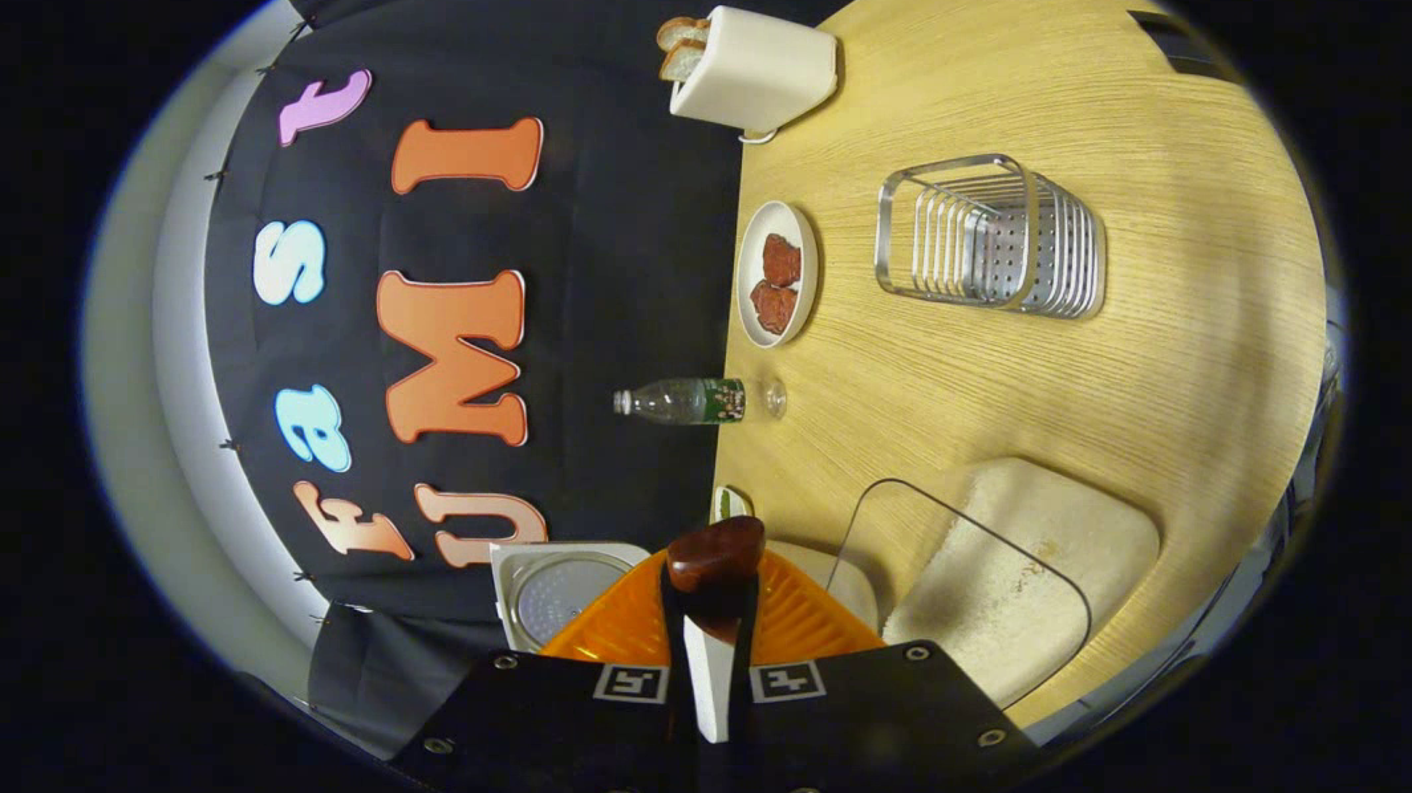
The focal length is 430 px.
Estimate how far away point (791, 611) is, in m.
0.082
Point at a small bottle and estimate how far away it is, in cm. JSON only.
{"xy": [680, 399], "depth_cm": 50.2}
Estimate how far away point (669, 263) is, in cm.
75.5
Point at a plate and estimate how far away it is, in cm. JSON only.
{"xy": [786, 216], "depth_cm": 50.9}
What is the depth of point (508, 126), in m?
0.597
